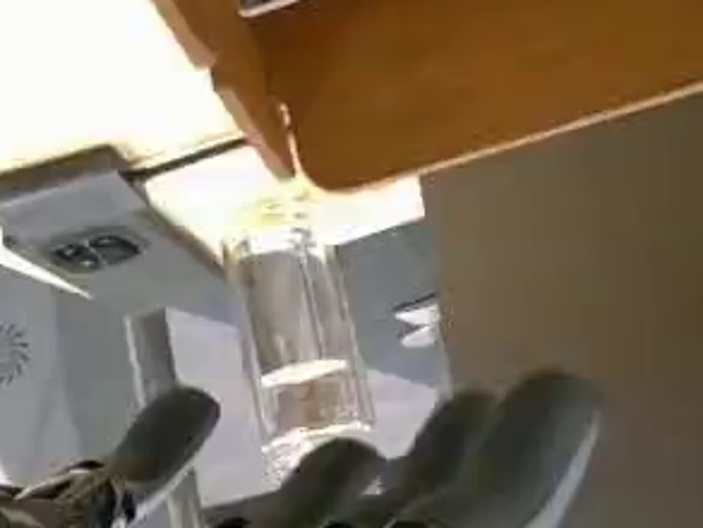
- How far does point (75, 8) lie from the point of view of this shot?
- 38.4 cm
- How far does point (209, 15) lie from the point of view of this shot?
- 20.3 cm
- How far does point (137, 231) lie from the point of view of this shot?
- 54.7 cm
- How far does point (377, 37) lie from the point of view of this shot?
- 22.2 cm
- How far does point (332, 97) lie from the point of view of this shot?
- 22.1 cm
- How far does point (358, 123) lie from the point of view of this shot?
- 21.7 cm
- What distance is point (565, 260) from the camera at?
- 33.8 cm
